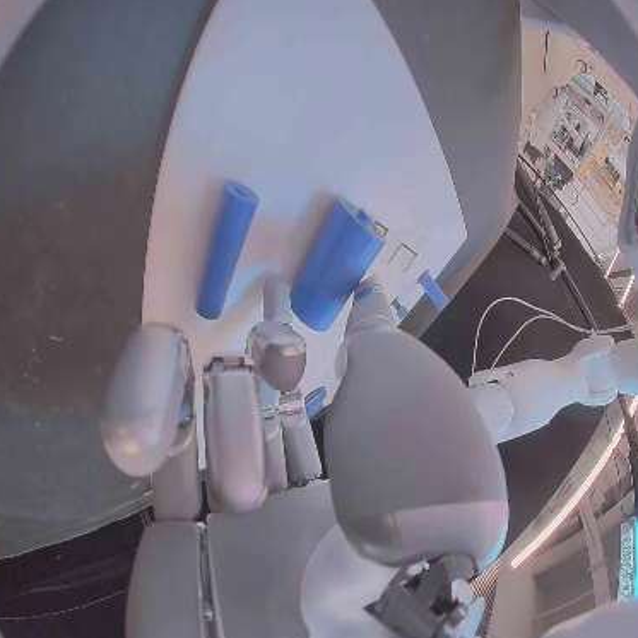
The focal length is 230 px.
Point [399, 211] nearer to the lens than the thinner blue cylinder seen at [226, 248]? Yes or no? No
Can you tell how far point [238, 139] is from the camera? 7.5 centimetres
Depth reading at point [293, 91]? 7.4 centimetres
